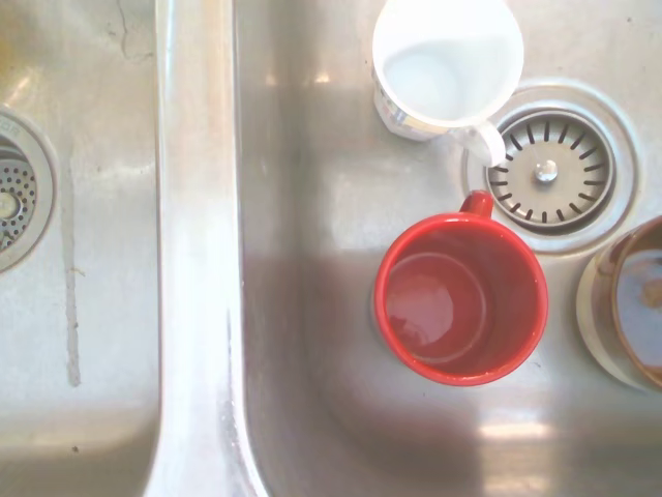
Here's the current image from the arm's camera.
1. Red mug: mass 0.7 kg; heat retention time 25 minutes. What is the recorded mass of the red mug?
The recorded mass of the red mug is 0.7 kg.
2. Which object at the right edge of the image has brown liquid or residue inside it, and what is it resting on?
A brown and cream vessel, on the basin floor
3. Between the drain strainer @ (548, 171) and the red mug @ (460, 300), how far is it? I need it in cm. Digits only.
10.9
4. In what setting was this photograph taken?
A stainless steel double sink
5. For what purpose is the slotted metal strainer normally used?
It is normally used to catch food scraps and debris while allowing water to drain.
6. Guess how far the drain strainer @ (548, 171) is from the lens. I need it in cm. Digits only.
43.3
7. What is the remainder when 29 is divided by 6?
The remainder is 5
